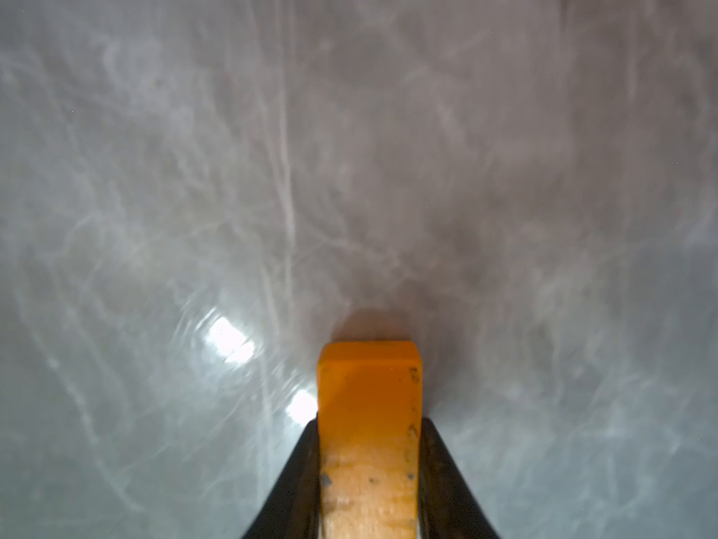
### What's the straight distance from the spot at pixel 234,222 over to the spot at pixel 335,409, in inches?
2.3 inches

### What's the straight distance from the spot at pixel 559,128 over to the spot at pixel 693,458, in inches?
4.4 inches

### What's the straight distance from the spot at pixel 530,286 over to the spot at pixel 665,184, in inches?
1.7 inches

### Report the depth value at the spot at pixel 665,184. Give it in inches.
3.1 inches

### At what distance from the camera does the spot at pixel 335,409 appear, in inches?
3.2 inches

